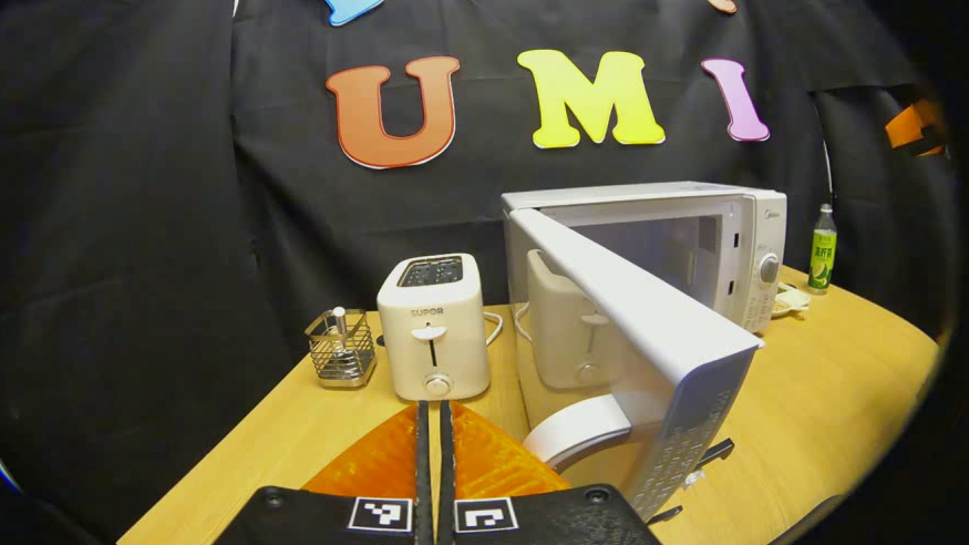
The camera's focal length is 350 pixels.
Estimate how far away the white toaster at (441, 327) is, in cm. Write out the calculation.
True span: about 10.7 cm
Opposite edges: (383, 333), (483, 323)
Span in the image = sqrt((483 - 383)^2 + (333 - 323)^2) = 100 px
Distance = focal length * true span / span in the image = 350 * 10.7 / 100 = 37.4 cm
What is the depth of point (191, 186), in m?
0.577
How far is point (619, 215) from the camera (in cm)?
35.4
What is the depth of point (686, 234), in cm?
44.6
